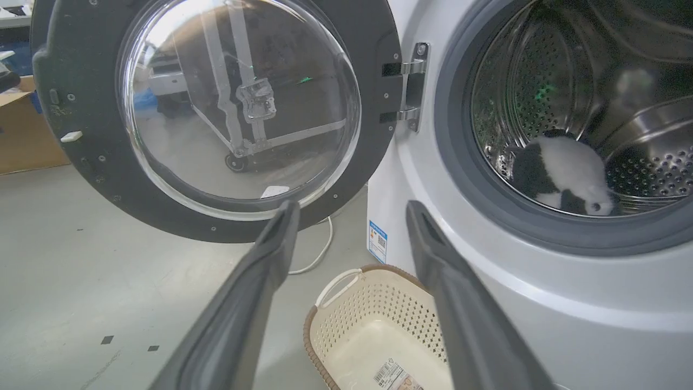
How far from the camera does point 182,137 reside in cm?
34.0

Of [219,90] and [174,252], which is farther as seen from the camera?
[174,252]

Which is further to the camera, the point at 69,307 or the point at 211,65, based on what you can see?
the point at 69,307

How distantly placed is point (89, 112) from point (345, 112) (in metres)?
0.31

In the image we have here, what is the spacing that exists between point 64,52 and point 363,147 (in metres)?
0.38

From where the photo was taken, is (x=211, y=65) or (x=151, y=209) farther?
(x=151, y=209)

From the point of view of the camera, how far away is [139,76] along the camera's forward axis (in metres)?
0.29

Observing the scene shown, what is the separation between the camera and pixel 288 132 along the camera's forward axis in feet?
1.24

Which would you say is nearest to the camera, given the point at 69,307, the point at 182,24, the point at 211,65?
the point at 182,24

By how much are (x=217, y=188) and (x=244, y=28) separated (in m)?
0.21

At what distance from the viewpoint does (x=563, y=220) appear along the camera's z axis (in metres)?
0.35

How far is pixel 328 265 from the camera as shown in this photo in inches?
29.25

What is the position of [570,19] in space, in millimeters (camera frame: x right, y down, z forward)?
(455, -351, 505)

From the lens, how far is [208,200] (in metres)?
0.39

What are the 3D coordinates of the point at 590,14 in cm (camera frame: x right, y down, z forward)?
(46.9, -34.0, 47.2)

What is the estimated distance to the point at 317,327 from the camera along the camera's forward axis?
1.562 feet

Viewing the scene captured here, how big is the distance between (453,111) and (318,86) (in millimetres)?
215

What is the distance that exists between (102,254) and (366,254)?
31.89 inches

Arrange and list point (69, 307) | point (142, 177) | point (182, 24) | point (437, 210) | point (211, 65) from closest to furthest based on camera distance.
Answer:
1. point (182, 24)
2. point (211, 65)
3. point (142, 177)
4. point (437, 210)
5. point (69, 307)

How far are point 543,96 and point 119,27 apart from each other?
76.3 cm

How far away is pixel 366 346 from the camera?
553mm

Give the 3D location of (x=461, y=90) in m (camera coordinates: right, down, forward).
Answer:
(0.178, -0.157, 0.403)

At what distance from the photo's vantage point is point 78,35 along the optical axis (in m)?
0.25
